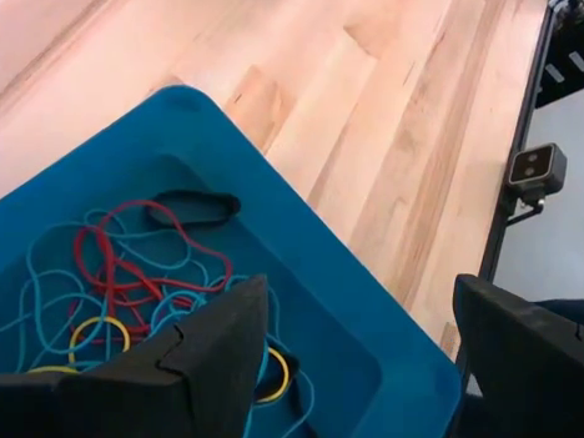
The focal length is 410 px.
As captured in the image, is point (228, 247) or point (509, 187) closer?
point (228, 247)

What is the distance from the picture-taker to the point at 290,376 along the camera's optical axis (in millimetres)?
234

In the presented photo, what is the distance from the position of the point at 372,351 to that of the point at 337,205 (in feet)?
0.378

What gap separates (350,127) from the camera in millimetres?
340

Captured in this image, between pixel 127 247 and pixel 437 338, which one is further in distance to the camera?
pixel 437 338

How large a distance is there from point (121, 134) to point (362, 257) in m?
0.193

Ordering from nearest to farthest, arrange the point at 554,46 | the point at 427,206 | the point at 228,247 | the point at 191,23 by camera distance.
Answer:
the point at 228,247 → the point at 191,23 → the point at 427,206 → the point at 554,46

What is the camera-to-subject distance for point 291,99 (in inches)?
12.56

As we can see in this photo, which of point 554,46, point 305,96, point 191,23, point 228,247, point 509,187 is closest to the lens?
point 228,247

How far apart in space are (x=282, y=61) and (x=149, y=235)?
172 millimetres

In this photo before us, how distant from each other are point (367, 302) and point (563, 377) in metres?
0.203

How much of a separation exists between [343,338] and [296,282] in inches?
2.20

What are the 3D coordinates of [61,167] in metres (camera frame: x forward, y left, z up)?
(0.187, 0.101, 0.023)

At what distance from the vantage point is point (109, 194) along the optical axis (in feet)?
0.808

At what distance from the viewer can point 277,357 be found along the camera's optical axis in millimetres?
232

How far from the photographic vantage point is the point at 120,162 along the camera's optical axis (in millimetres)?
239

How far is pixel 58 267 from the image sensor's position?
0.746ft

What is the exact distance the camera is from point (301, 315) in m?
0.284

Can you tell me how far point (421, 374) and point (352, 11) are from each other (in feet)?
1.033

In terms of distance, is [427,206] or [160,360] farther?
[427,206]

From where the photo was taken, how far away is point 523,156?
40.4 centimetres

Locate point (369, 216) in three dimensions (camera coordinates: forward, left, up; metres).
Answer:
(0.330, -0.065, 0.002)

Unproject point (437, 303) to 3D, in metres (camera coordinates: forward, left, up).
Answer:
(0.342, -0.127, -0.074)
